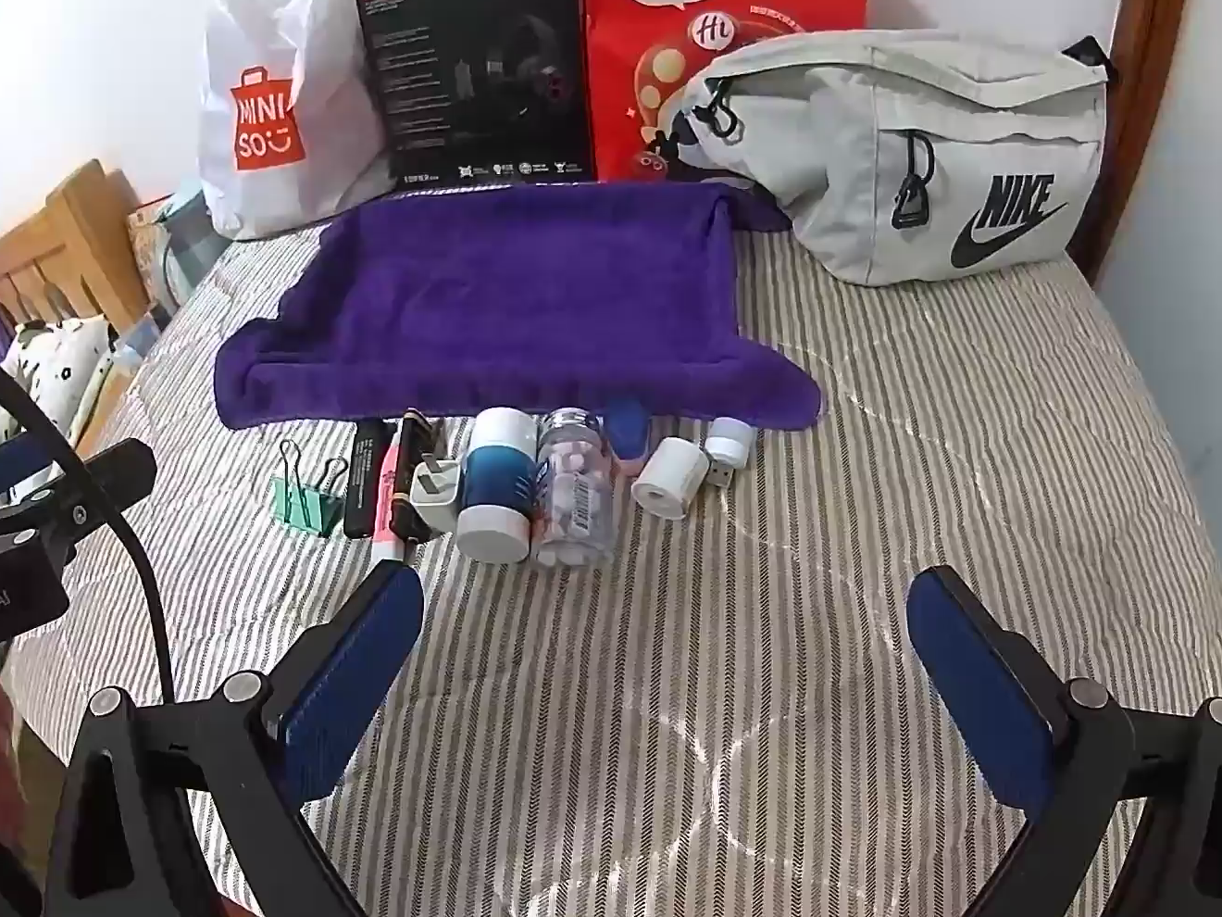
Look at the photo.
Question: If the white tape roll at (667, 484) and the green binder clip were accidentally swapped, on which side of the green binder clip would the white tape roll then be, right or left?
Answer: left

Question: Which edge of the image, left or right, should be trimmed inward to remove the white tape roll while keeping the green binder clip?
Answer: right

